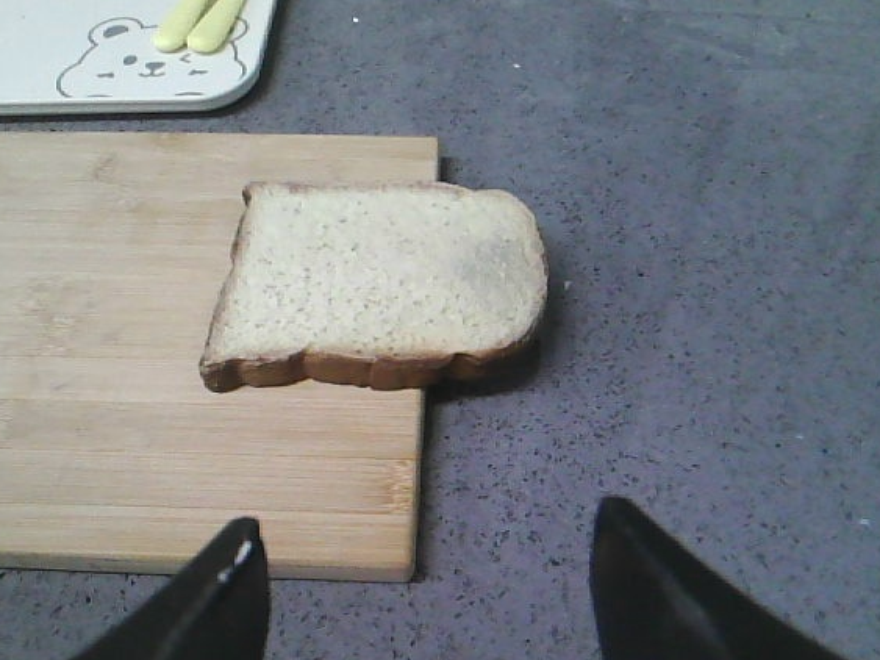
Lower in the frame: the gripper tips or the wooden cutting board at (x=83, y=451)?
the gripper tips
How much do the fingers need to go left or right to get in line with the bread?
left by 0.9 cm
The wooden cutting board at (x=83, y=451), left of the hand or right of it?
left
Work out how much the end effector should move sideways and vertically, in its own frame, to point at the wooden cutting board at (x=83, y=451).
left by 13.3 cm and down by 6.8 cm
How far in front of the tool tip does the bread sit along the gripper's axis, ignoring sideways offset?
around 21.5 cm
